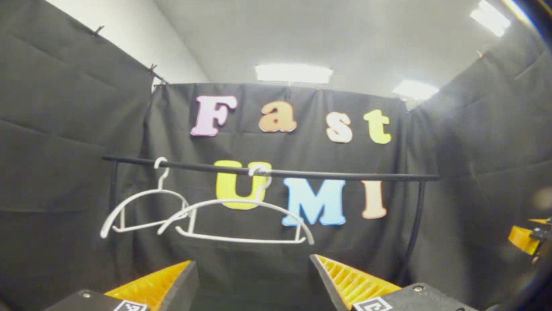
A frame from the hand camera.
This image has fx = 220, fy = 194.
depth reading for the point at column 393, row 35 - 204cm
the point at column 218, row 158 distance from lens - 122cm
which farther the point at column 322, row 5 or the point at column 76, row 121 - the point at column 322, row 5
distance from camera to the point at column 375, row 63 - 270cm
